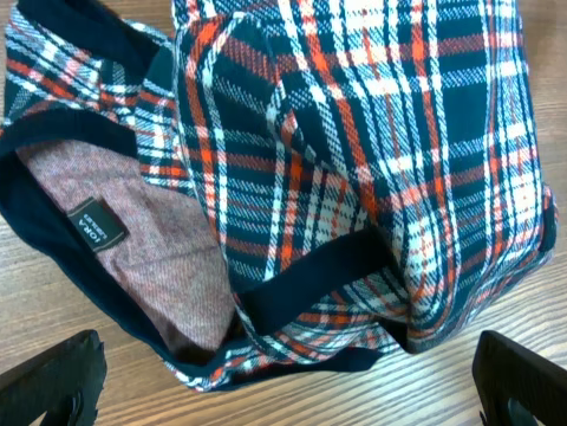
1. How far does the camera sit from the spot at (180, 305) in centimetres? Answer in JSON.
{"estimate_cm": 25.2}
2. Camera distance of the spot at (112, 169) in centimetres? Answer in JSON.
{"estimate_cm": 22.9}
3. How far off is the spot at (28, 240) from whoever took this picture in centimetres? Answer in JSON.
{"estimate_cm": 19.5}
